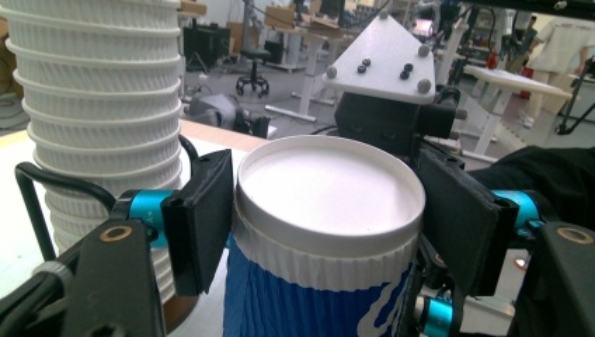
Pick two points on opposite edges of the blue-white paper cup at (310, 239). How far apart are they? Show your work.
Physical size ≈ 5.2 cm
Edge pixels: (234, 231), (414, 251)
Size in pixels = sqrt((414 - 234)^2 + (251 - 231)^2) = 181 px
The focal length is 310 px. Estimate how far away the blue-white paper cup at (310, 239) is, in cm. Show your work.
Depth = focal length * physical size / size in pixels = 310 * 5.2 / 181 = 8.9 cm
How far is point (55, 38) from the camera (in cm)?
13.3
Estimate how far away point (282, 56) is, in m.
4.45
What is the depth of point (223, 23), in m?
4.14
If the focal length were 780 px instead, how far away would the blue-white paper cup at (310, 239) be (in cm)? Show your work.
Depth = focal length * physical size / size in pixels = 780 * 5.2 / 181 = 22.4 cm
